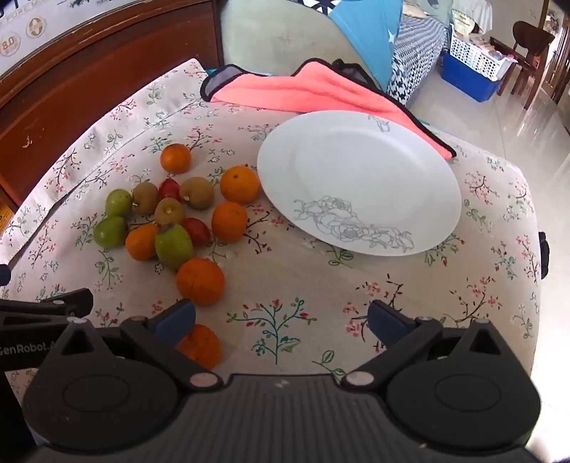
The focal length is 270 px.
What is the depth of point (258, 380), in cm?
5.6
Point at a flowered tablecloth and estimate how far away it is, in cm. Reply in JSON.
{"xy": [285, 285], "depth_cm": 18.7}
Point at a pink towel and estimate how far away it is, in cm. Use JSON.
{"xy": [314, 93], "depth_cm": 30.7}
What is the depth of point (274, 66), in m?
0.402
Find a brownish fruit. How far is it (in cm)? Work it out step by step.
Position in the image: (197, 192)
Edge pixels: (197, 176), (197, 209)
Span in pixels = 209 - 176 = 33 px
Actual span: about 2.8 cm
Distance = focal length * actual span / span in pixels = 270 * 2.8 / 33 = 22.9 cm
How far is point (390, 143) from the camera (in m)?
0.273
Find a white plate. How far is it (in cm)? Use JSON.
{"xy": [360, 171], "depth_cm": 24.7}
